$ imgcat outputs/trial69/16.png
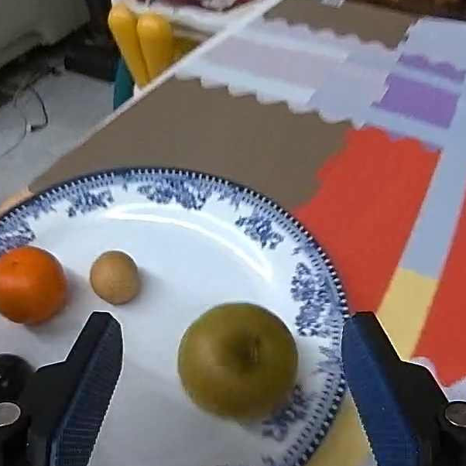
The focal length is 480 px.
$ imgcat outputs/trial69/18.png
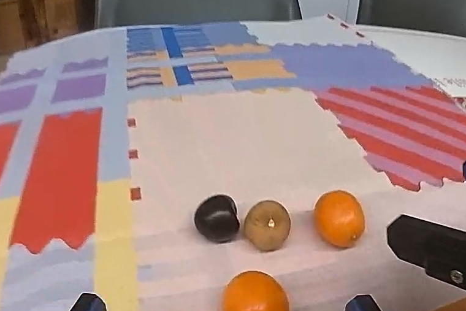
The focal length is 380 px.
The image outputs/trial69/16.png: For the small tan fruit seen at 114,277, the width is 2.7 centimeters.
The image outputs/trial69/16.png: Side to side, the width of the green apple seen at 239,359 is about 4.7 centimeters.
